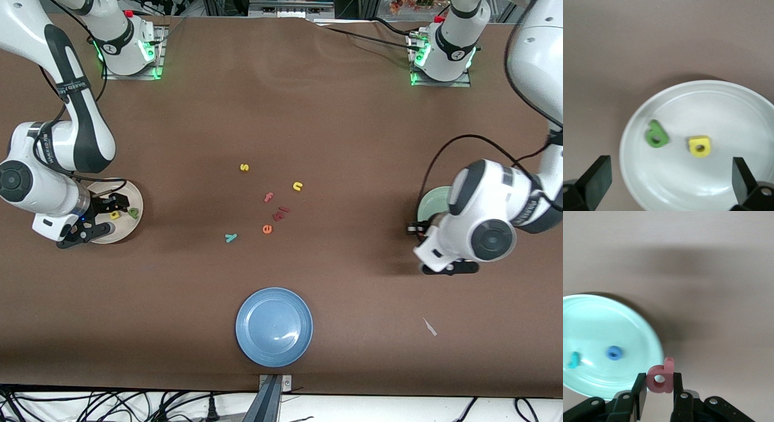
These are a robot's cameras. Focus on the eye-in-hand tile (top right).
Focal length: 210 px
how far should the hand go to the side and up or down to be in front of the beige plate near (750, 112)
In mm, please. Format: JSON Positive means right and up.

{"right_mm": 82, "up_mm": 22}

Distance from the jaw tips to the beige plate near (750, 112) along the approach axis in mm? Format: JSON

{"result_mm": 70}

